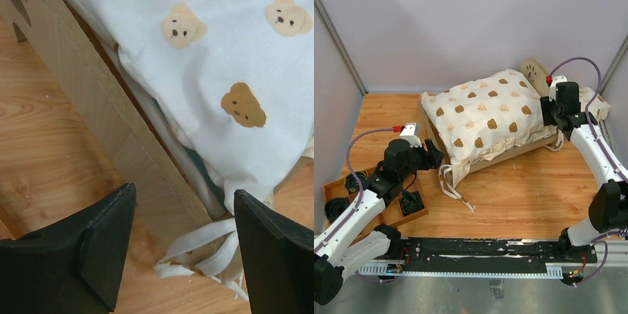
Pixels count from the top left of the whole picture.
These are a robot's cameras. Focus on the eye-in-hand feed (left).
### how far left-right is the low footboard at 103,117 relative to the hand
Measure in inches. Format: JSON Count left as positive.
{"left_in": 2.7}

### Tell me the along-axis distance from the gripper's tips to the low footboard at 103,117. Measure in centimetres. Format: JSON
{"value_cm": 7.7}

